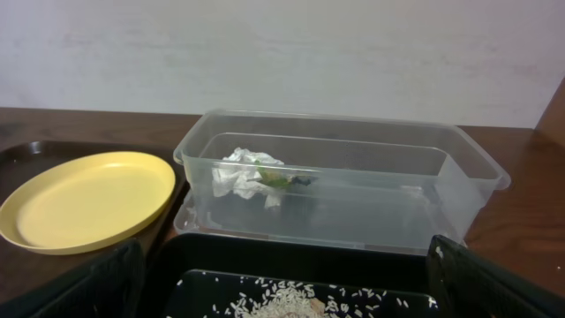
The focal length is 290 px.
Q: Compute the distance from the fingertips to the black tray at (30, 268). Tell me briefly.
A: Close to 306 mm.
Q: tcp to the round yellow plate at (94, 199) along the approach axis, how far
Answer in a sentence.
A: I'd say 233 mm.
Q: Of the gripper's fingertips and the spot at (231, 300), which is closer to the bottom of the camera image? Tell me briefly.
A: The spot at (231, 300) is closer to the bottom edge than the gripper's fingertips.
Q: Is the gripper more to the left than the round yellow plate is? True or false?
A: false
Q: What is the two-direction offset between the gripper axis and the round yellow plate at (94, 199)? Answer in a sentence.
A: Go 237 mm left and 127 mm down.
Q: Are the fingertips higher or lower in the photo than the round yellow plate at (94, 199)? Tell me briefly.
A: In the photo, the fingertips appear lower than the round yellow plate at (94, 199).
